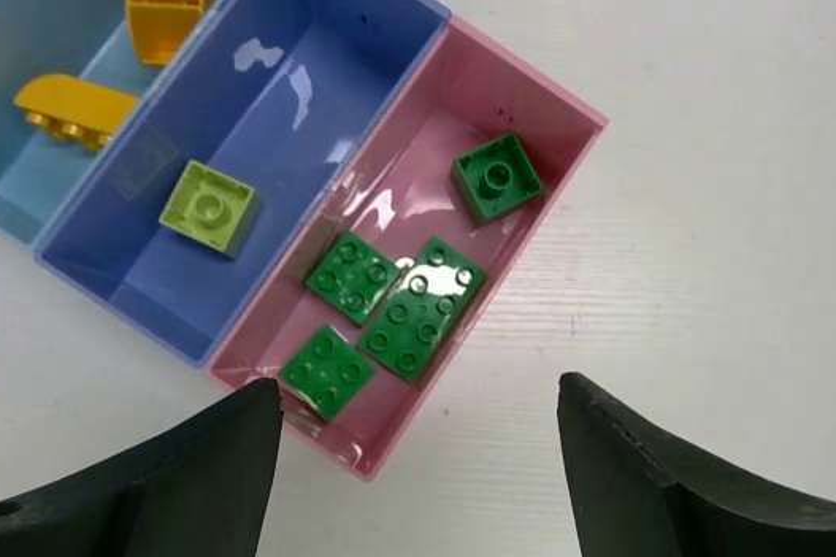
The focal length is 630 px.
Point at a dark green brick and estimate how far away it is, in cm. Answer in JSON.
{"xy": [327, 373], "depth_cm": 27.7}
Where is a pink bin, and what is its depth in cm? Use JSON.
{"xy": [471, 96], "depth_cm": 28.3}
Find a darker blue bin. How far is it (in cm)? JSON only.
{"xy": [316, 37], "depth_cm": 31.0}
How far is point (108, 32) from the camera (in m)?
0.298
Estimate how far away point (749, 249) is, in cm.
32.3
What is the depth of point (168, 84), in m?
0.234
